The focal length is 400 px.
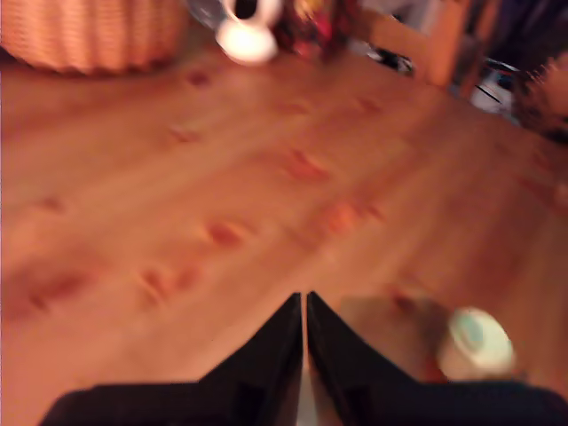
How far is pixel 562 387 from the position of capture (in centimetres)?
28.3

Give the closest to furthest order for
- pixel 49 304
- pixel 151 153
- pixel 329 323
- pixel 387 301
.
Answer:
pixel 329 323
pixel 49 304
pixel 387 301
pixel 151 153

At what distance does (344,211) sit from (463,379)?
6.82 inches

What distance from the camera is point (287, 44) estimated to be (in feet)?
2.08

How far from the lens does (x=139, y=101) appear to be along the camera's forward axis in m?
0.46

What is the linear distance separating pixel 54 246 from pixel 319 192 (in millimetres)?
230

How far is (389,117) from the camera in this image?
1.781ft

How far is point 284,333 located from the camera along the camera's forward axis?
0.333 ft

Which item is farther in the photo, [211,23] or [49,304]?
[211,23]

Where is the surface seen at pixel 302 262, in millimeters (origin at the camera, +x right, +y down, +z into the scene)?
(16, 40, 326)

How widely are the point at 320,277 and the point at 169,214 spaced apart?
0.447 ft

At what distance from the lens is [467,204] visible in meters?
0.43

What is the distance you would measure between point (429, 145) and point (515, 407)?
0.49 metres

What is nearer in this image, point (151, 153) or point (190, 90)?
point (151, 153)

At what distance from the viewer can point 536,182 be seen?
0.49m

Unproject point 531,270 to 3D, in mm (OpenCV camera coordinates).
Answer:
(225, 52, 368)

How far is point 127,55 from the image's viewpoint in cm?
47.2

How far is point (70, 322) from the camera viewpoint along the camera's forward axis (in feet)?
0.83

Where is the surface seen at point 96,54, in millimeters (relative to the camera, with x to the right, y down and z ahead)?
(-208, -178, 453)

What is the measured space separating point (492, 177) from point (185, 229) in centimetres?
35.9

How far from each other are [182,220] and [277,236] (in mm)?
80

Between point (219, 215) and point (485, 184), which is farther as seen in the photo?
point (485, 184)

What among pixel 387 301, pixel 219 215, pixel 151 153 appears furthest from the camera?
pixel 151 153
